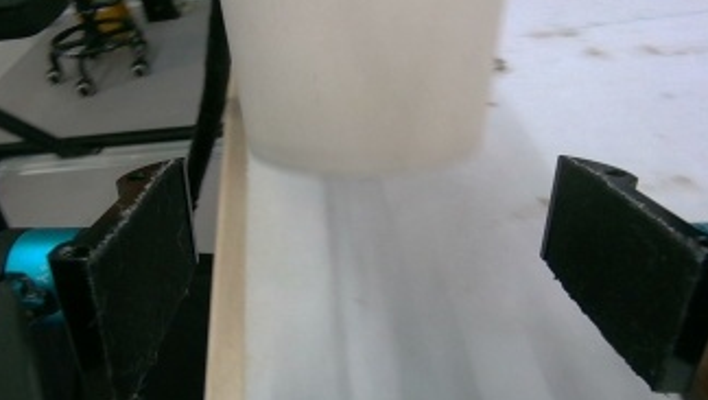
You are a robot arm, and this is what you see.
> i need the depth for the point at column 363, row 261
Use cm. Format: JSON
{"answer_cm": 20.4}
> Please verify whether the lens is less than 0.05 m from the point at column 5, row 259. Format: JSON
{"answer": false}
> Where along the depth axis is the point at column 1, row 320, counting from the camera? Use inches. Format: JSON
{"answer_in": 2.3}
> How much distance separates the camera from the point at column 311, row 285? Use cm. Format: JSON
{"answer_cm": 19.5}
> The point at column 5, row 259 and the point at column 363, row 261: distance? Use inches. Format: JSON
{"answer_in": 5.6}
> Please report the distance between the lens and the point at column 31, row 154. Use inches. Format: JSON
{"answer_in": 56.9}
